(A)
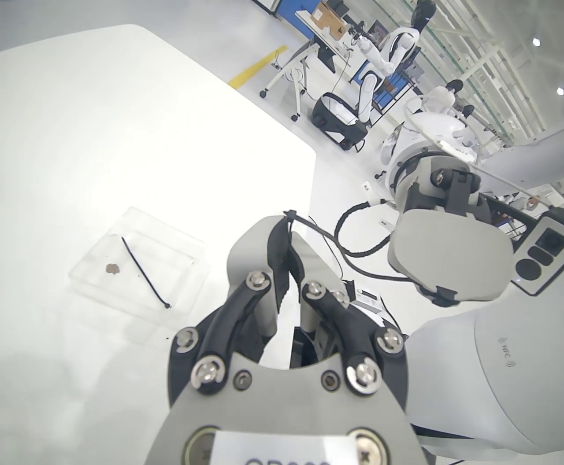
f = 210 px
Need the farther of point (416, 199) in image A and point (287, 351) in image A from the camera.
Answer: Point (287, 351) in image A
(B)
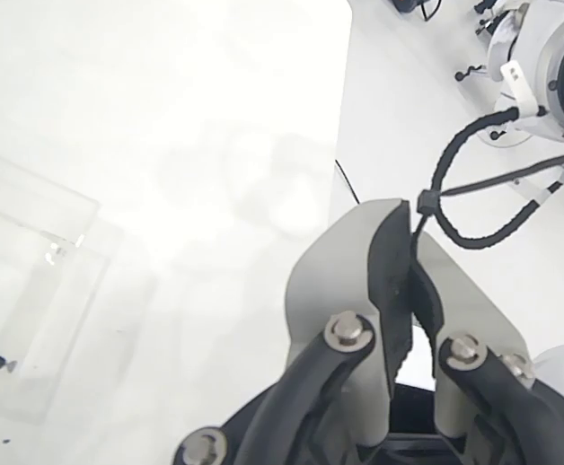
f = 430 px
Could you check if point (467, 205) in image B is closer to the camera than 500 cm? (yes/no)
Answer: Yes
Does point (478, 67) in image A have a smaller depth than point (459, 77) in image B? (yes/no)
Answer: No
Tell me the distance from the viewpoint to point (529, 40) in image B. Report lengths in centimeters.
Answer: Approximately 23.1 cm
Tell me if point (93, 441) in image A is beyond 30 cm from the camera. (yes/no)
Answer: No
